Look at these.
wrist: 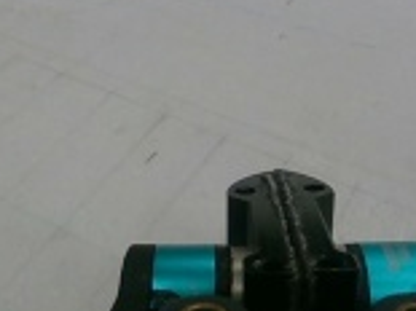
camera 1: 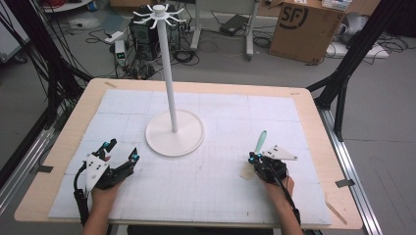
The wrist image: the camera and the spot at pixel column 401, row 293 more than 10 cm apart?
No.

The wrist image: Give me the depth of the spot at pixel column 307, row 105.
Roughly 17.7 cm.

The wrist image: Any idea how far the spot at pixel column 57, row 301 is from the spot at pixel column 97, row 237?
Roughly 2.0 cm.

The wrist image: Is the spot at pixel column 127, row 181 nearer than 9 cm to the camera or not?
No.

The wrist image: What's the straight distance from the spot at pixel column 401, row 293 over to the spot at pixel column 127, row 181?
Roughly 9.3 cm.

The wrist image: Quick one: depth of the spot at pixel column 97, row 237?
Roughly 14.5 cm.

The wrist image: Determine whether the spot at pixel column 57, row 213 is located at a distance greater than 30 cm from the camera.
No.

